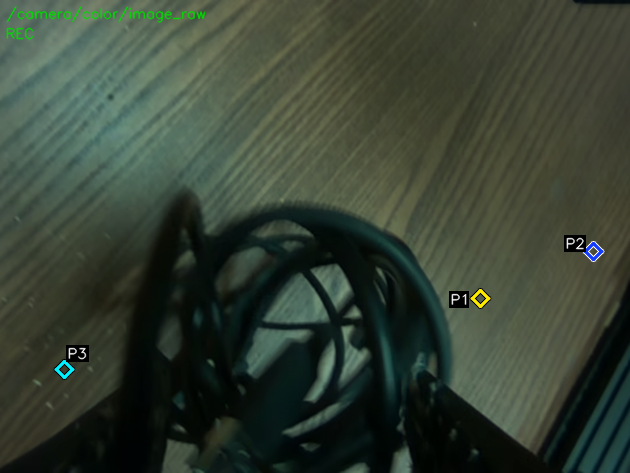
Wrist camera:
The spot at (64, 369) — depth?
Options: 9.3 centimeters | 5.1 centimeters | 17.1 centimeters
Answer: 17.1 centimeters
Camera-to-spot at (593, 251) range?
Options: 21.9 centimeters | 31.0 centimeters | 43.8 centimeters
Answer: 31.0 centimeters
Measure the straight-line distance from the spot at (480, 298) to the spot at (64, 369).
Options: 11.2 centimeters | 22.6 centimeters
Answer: 22.6 centimeters
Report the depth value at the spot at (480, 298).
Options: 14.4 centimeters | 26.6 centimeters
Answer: 26.6 centimeters
